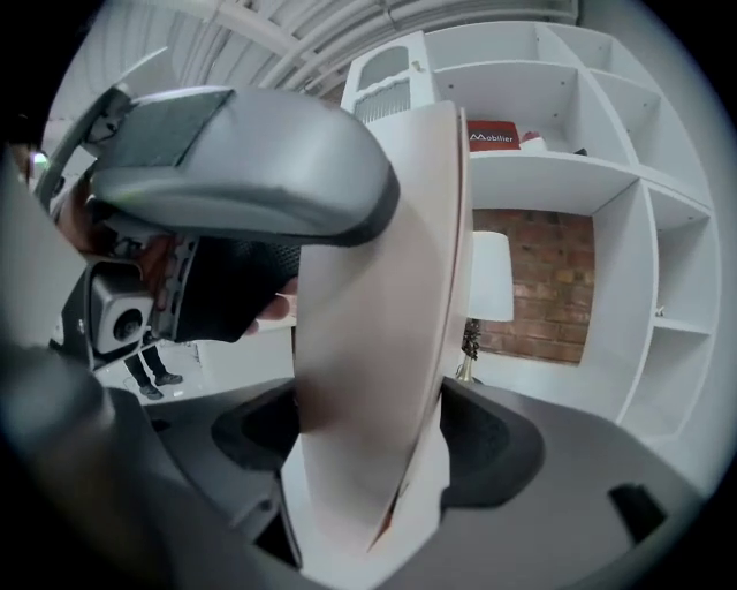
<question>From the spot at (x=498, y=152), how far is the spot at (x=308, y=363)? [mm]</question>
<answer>The distance is about 403 mm.</answer>
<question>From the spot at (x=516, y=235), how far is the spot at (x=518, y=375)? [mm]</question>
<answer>The distance is about 420 mm.</answer>
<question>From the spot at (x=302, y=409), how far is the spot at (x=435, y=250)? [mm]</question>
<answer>The distance is about 85 mm.</answer>
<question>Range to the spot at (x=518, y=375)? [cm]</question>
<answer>Around 38.3 cm.</answer>
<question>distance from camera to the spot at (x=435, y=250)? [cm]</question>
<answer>Roughly 4.8 cm from the viewpoint.</answer>
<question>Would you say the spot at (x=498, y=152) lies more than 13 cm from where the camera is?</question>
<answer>yes</answer>
